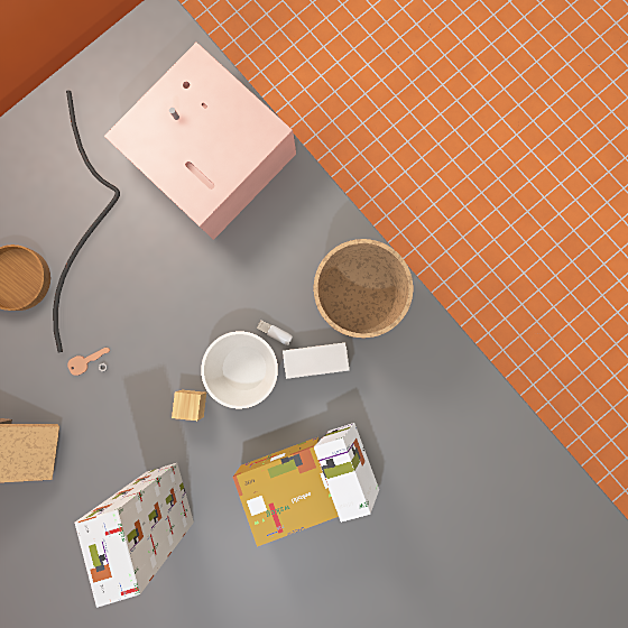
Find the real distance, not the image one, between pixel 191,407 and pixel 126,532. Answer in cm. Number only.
17
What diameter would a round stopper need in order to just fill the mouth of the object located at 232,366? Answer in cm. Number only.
8
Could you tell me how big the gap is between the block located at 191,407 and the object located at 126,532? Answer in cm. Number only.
6
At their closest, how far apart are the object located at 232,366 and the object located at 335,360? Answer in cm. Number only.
1
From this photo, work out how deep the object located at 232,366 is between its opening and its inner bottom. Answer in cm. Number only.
4
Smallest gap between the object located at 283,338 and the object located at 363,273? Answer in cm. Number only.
5
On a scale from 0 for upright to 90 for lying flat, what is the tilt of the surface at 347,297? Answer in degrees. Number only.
90
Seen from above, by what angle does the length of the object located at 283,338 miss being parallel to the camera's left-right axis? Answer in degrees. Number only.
28
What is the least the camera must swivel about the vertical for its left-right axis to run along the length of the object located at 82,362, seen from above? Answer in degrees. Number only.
28
